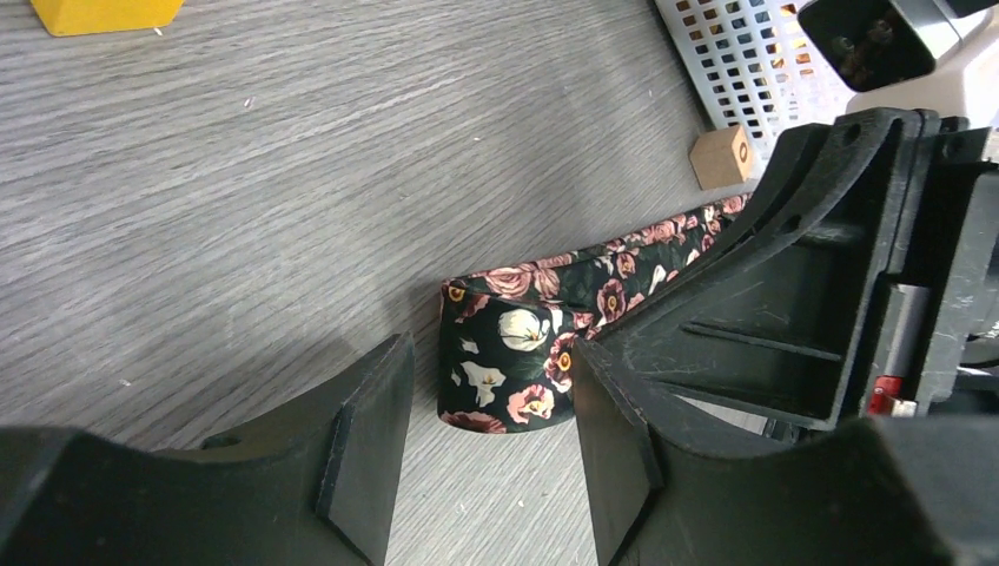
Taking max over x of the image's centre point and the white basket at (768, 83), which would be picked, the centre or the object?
the object
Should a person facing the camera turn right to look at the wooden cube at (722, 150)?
no
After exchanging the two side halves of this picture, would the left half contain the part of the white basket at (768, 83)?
yes
